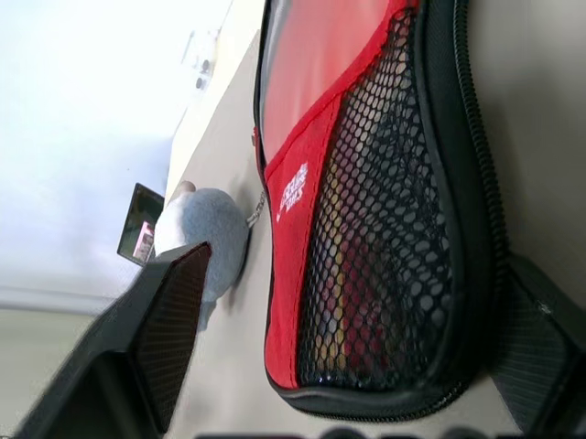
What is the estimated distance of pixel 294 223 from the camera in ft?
0.488

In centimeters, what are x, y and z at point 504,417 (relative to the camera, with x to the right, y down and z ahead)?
(5.2, 4.7, 8.5)

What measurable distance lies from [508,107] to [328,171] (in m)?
0.059

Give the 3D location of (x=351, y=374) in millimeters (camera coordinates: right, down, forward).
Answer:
(19, 46, 105)

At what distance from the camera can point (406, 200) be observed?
9.3 cm

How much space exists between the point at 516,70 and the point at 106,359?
127 mm

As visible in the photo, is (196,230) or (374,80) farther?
(196,230)

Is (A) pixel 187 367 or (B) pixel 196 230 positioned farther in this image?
(B) pixel 196 230

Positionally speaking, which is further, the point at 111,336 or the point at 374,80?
the point at 374,80

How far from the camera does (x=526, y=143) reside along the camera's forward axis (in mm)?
98

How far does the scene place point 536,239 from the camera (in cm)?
9.1

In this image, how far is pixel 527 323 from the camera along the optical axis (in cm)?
7.2

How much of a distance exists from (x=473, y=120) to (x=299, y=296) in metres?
0.079

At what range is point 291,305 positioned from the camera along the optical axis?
13.6cm

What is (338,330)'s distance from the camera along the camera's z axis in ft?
0.371

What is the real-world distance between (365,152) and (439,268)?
0.151 feet

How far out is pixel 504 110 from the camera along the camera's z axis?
105 mm

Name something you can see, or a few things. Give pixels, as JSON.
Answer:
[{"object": "mesh pocket", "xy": [385, 229]}]
